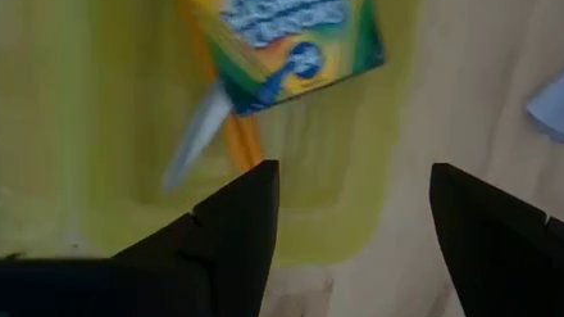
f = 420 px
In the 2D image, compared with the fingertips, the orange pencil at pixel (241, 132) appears higher.
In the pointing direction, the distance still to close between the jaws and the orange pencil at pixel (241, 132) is 9.8 centimetres.
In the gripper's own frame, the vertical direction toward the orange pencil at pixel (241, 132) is down.
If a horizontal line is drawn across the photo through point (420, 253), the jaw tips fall above it.
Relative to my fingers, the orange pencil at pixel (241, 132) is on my left.
